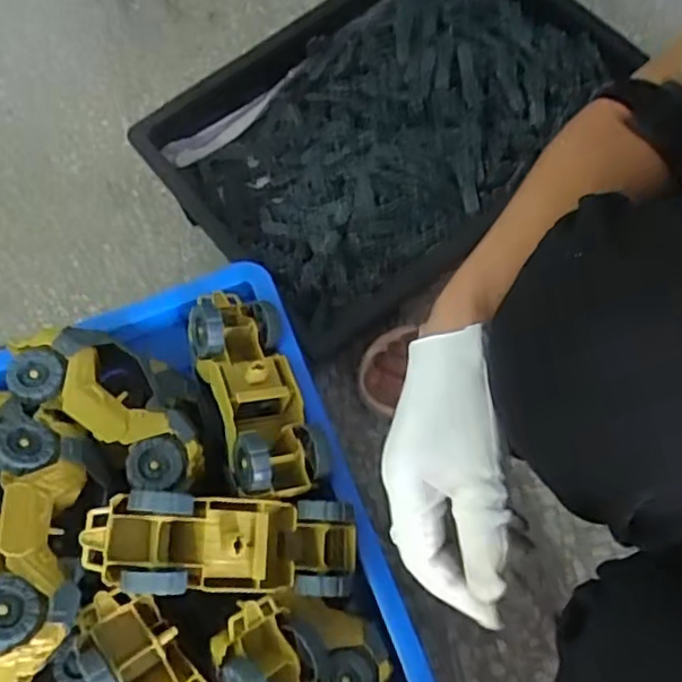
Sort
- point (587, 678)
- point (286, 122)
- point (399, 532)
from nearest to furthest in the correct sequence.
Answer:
point (587, 678)
point (399, 532)
point (286, 122)

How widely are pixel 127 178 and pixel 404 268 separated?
314mm

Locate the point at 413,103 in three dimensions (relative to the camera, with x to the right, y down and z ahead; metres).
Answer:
(0.066, -0.218, 0.635)

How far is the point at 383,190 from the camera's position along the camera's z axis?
631 mm

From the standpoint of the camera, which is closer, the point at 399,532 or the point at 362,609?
the point at 399,532

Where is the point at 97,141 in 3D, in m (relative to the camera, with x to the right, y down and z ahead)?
(-0.261, -0.213, 0.721)

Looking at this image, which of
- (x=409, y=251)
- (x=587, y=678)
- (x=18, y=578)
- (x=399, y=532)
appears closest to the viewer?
(x=587, y=678)

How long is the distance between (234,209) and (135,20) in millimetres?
250

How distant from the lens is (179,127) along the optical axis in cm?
64.6

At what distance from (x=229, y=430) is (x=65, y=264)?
0.326 metres

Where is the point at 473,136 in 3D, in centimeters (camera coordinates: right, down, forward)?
(11.9, -18.5, 62.9)

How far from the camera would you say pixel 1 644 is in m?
0.360

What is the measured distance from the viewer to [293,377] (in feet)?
1.664

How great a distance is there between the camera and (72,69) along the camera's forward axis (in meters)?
0.719

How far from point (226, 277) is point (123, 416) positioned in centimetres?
14.2

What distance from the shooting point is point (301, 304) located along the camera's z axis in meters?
0.614

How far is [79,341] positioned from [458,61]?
16.46 inches

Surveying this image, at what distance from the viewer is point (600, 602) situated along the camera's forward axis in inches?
11.71

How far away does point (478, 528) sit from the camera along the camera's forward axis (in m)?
0.329

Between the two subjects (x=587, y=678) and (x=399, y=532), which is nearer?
(x=587, y=678)

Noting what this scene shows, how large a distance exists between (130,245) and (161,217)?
0.141 ft

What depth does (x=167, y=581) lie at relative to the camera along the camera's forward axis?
0.398m

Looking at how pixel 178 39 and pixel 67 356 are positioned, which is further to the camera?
pixel 178 39
